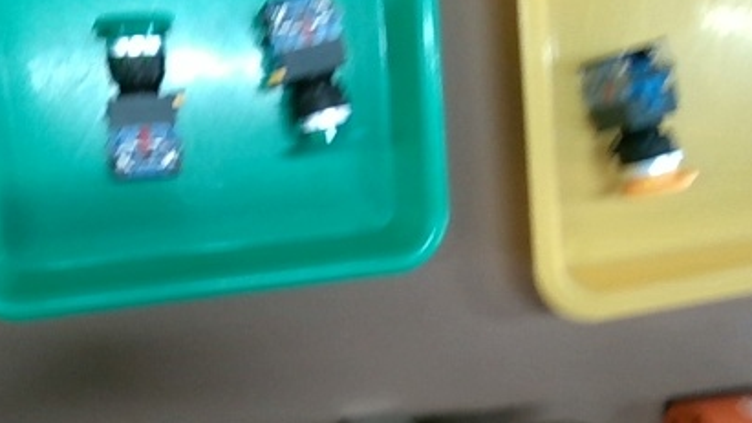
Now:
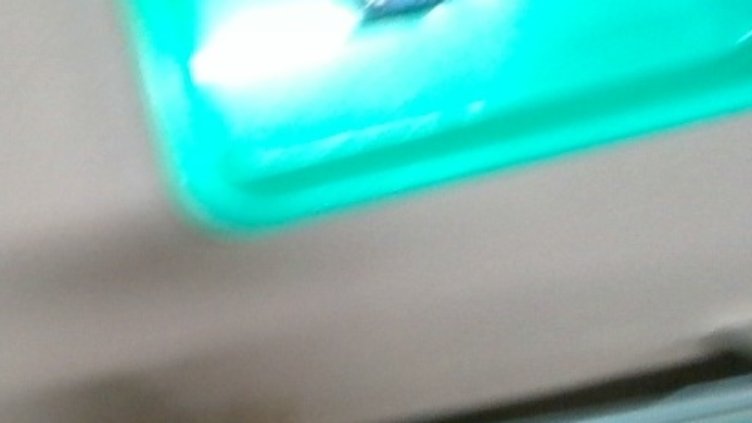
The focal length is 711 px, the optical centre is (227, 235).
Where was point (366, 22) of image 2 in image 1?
[117, 183]
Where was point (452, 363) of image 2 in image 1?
out of view
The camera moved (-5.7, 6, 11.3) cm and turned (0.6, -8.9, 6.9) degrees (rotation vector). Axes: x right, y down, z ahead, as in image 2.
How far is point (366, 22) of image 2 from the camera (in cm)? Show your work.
Match in image 1: (117, 183)
Lens distortion: small
Without the rotation = (117, 183) rotated by (-0.6, 8.9, -6.9) degrees = (223, 198)
Disparity in y = 198 − 22 = 176 px
Pixels from centre = 198 − 235 = -37 px
Depth = (focal length × move down − pixels from centre × move ahead) ÷ disparity = (711 × 6 − (-37) × 11.3) ÷ 176 = (4266 − (-418.1)) ÷ 176 = 4684.1 ÷ 176 = 26.6 cm
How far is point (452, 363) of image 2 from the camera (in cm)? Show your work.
Match in image 1: out of view, so can't triangulate
Estimated depth ≈ 28.6 cm
